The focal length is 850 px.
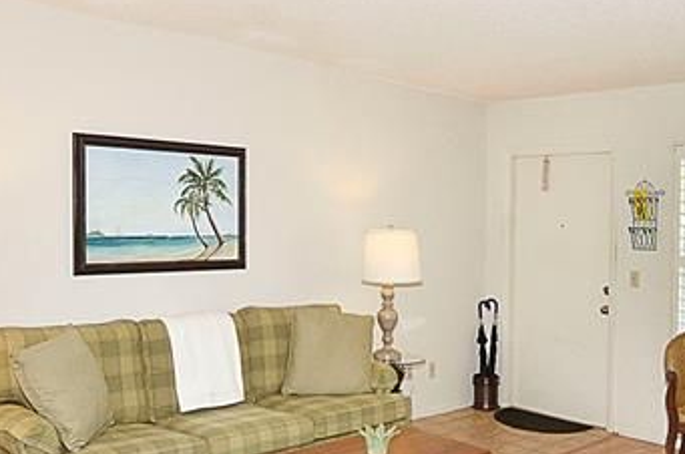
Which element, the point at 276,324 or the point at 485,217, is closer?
the point at 276,324

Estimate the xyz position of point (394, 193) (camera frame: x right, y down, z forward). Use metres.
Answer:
(0.39, -0.23, 6.18)

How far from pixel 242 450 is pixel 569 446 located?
2526mm

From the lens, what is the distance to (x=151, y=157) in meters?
4.86

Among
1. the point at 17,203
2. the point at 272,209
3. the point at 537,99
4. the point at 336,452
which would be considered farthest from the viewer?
the point at 537,99

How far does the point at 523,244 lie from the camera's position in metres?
6.63

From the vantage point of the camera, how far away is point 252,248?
530cm

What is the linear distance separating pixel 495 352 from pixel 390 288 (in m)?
1.57

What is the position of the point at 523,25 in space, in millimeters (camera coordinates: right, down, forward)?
(889, -969, 4181)

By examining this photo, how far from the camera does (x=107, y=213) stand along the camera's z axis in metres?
4.68

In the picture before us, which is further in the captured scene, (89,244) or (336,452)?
(89,244)

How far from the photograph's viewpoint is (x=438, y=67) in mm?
5435

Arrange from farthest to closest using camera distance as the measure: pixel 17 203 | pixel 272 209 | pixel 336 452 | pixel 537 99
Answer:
pixel 537 99 > pixel 272 209 > pixel 17 203 > pixel 336 452

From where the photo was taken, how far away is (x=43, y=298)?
4448mm

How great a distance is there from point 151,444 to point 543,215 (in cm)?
376

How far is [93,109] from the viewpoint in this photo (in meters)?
4.65

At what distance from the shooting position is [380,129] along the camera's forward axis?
20.0 feet

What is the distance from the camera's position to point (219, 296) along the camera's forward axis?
514 centimetres

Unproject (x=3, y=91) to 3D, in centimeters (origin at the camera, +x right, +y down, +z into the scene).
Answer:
(-159, -62, 436)

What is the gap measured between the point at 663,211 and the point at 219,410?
10.6ft

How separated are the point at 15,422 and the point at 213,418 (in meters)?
0.96

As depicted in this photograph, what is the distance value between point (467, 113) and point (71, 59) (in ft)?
10.4

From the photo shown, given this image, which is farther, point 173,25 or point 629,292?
point 629,292
